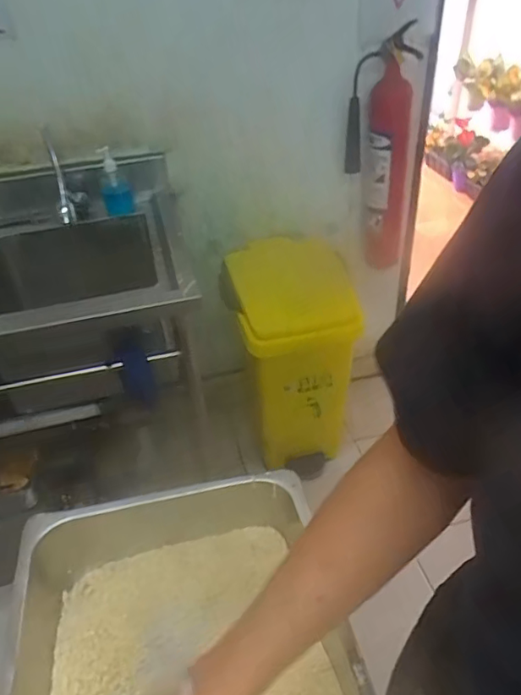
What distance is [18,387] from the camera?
1171mm

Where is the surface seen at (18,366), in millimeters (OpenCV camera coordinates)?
(-502, 39, 1117)

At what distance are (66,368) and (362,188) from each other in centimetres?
100.8

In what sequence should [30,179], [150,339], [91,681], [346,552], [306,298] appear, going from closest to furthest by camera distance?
[346,552], [91,681], [150,339], [30,179], [306,298]

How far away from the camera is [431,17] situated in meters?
1.424

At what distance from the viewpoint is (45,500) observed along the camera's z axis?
138.3 cm

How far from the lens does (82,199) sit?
142.7 cm

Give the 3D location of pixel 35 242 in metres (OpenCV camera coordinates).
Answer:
(-0.587, -0.274, 1.403)

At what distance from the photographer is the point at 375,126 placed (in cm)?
148.7

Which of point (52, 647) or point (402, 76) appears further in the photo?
point (402, 76)

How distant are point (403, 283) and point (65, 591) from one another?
165.5 centimetres

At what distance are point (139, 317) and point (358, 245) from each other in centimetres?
90.4

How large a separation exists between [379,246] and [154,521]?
1248mm

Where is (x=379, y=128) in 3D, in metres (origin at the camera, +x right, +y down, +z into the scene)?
(0.328, -0.606, 1.487)

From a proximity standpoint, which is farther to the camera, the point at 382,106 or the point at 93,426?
the point at 93,426

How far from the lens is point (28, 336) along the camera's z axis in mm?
1055

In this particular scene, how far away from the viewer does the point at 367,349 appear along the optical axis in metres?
1.948

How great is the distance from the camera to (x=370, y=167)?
5.029ft

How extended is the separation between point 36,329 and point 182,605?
0.637 m

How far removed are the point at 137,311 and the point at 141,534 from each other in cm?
51.3

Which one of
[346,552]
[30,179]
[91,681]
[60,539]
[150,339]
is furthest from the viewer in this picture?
[30,179]

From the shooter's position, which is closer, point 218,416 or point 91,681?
point 91,681

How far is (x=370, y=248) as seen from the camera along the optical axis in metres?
1.695
